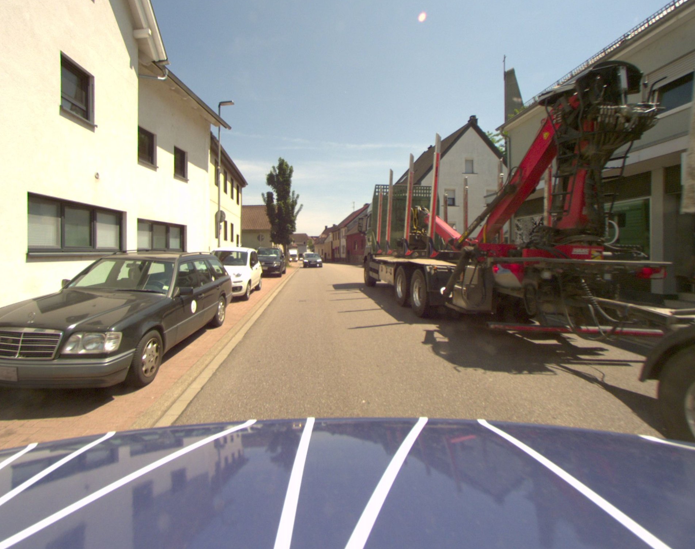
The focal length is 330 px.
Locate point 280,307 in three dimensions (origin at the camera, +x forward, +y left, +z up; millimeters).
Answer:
(9393, 1963, -933)

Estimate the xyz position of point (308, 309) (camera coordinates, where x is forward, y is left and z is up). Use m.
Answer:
(9.15, 1.16, -0.95)

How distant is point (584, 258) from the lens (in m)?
4.17

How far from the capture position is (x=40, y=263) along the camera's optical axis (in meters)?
5.41

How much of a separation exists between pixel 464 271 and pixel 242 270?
6015 millimetres

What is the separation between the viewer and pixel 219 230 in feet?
47.6

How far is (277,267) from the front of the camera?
56.3 ft

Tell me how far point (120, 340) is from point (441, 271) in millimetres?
5562

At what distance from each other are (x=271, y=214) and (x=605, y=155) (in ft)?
90.2

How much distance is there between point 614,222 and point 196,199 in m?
12.9

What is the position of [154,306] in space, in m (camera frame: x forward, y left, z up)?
(4.05, 2.51, -0.42)

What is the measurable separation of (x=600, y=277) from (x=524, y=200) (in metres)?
2.37

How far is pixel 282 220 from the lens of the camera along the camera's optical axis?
2886 centimetres

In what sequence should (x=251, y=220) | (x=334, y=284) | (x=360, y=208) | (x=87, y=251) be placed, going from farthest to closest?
(x=360, y=208)
(x=251, y=220)
(x=334, y=284)
(x=87, y=251)

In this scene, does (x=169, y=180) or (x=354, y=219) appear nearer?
(x=169, y=180)

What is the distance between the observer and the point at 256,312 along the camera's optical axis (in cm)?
854

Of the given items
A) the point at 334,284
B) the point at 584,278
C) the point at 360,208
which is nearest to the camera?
the point at 584,278

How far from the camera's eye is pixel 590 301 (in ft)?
14.2

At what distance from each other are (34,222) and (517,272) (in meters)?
8.08

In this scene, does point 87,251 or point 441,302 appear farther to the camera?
point 87,251

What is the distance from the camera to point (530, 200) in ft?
19.6

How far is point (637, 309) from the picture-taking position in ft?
14.1

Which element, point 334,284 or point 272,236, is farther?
point 272,236
